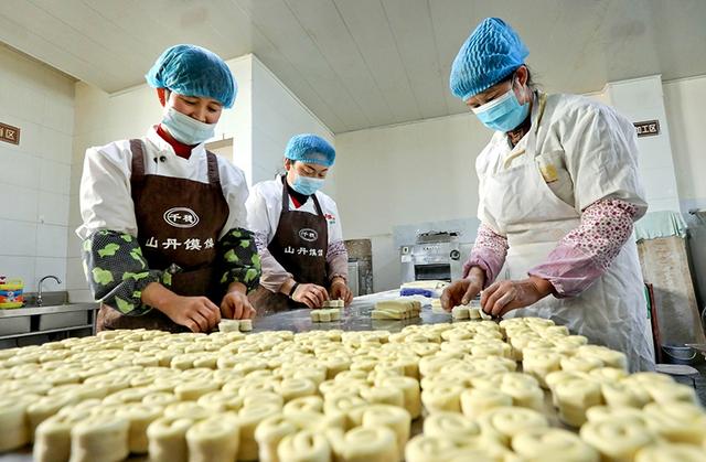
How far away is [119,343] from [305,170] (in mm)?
1618

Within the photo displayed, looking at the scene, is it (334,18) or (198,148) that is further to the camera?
(334,18)

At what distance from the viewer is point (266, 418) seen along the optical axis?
484 millimetres

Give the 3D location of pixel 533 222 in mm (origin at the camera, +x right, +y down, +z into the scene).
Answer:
(672, -33, 1429)

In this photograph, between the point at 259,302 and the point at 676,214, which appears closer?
the point at 259,302

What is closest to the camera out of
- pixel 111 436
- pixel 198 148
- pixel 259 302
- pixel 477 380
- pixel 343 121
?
pixel 111 436

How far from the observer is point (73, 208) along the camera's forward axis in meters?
4.13

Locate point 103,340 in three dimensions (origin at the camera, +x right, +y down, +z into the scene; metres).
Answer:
(-0.69, 0.30, 1.07)

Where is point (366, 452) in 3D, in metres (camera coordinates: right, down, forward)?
(0.01, 0.23, 0.40)

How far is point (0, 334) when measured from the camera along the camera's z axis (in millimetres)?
2770

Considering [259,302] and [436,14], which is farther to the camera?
[436,14]

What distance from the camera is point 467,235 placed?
16.2 feet

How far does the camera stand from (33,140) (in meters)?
3.82

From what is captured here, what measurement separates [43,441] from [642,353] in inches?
59.9

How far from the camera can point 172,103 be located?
60.6 inches

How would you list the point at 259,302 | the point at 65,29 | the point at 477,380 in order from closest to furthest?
1. the point at 477,380
2. the point at 259,302
3. the point at 65,29

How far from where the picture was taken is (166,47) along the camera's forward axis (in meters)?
3.31

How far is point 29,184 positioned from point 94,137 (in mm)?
756

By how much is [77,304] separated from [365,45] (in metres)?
3.45

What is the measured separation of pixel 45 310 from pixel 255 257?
254cm

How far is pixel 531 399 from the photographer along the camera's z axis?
52cm

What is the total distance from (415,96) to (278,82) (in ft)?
5.34

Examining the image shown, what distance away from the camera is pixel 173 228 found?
1.45 metres
